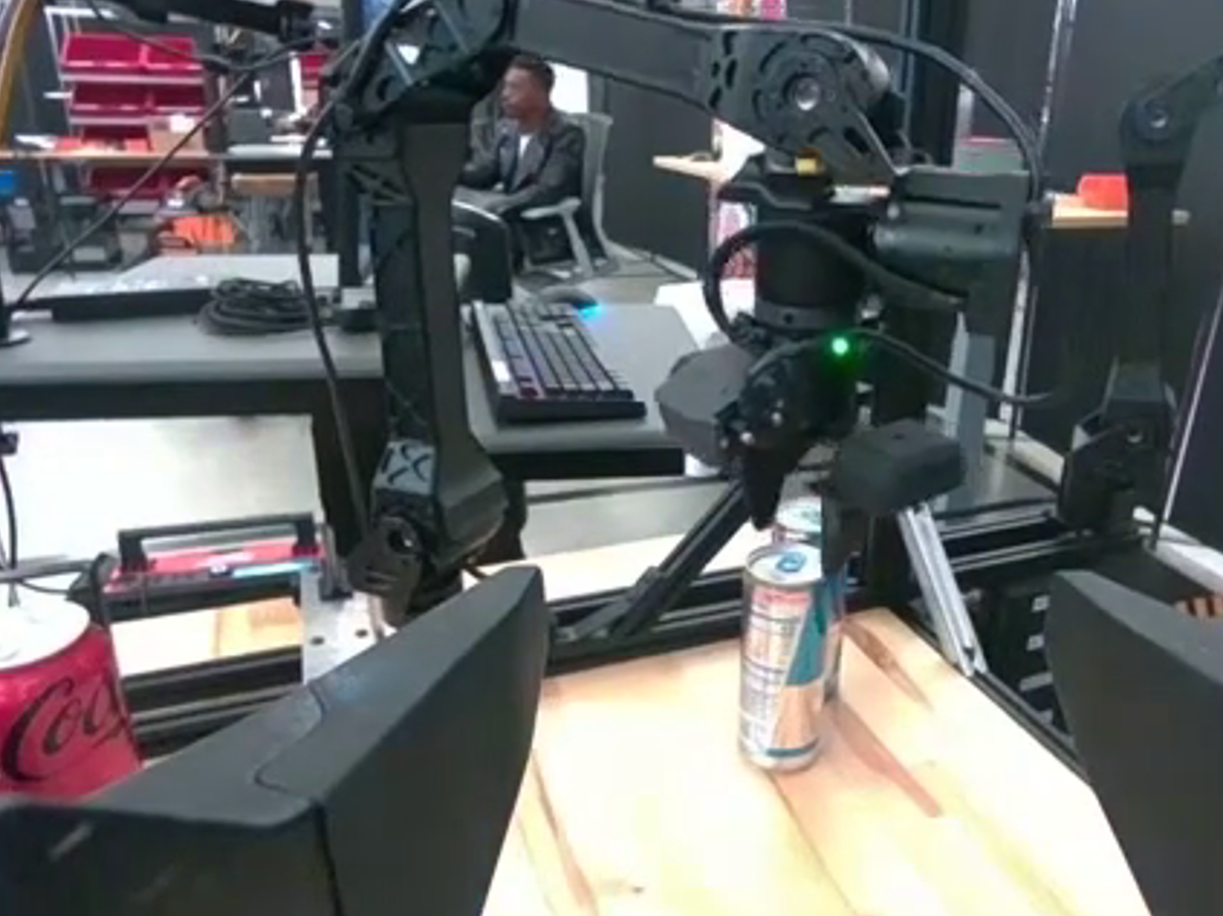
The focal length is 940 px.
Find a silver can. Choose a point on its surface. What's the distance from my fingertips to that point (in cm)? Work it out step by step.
Where the fingertips would meet: at (800, 608), depth: about 11.0 cm
Silver can: at (793, 622), depth: about 54.8 cm
Forward = object depth - fingertip depth = 54.8 - 11.0 = 43.8 cm
Right of the fingertips: about 3.7 cm
Down from the fingertips: about 8.5 cm
Distance = sqrt(forward^2 + right^2 + down^2) = sqrt(43.8^2 + 3.7^2 + 8.5^2) = 44.8 cm
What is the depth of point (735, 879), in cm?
50.4
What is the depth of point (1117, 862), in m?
0.52
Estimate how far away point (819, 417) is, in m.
0.48
